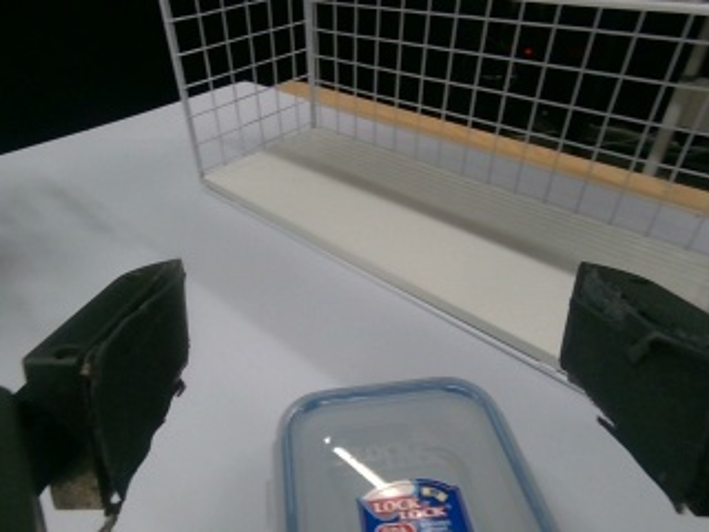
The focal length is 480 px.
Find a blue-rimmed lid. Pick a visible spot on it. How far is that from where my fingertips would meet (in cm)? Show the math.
Where the fingertips would meet: at (365, 293), depth ≈ 11.2 cm
Blue-rimmed lid: at (402, 459), depth ≈ 18.3 cm
Ahead = object depth - fingertip depth = 18.3 - 11.2 = 7.1 cm
Right of the fingertips ≈ 2.0 cm
Down from the fingertips ≈ 6.7 cm
Total distance = √(ahead² + right² + down²) = √(7.1² + 2.0² + 6.7²) = 10.0 cm
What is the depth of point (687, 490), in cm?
6.5
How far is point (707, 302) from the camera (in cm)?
29.7
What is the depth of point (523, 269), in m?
0.329
